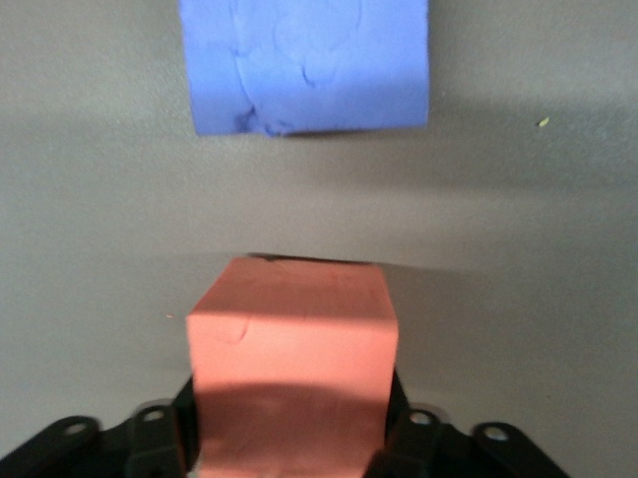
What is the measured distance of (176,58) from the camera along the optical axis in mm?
157

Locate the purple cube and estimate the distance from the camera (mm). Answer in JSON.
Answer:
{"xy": [304, 64], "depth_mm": 97}

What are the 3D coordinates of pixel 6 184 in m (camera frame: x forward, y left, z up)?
(0.182, 0.144, 0.025)

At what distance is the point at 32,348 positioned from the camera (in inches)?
8.19

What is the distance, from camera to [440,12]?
0.466 ft

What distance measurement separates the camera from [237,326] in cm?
11.7

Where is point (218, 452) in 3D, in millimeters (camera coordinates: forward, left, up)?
(127, 33, -70)

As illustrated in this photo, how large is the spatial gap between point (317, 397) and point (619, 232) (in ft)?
0.446

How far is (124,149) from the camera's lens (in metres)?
0.171

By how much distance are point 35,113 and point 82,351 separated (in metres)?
0.119

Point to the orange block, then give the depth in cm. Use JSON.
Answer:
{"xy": [291, 342], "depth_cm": 11.8}

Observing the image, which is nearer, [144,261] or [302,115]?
[302,115]

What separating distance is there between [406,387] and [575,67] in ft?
0.493

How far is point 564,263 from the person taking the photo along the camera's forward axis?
0.162 meters

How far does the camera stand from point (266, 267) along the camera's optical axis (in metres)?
0.162

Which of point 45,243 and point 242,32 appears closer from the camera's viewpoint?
point 242,32

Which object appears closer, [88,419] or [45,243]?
[88,419]

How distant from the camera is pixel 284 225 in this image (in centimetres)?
17.2

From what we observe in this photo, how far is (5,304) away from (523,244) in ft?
0.825
